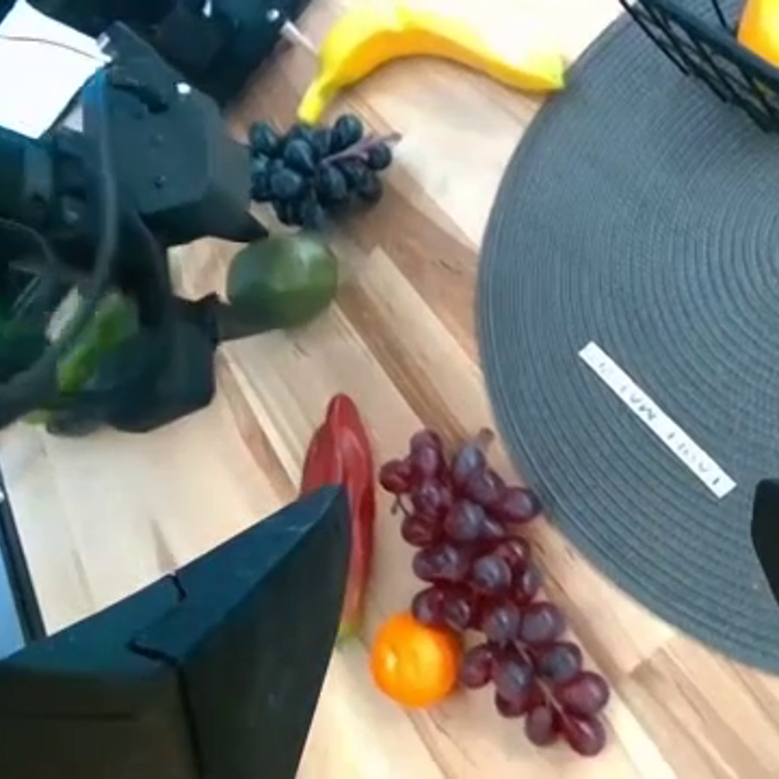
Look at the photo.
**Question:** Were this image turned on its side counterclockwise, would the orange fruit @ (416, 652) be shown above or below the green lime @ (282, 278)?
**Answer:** Above

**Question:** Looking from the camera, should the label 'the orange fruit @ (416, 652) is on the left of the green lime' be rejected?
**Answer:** Yes

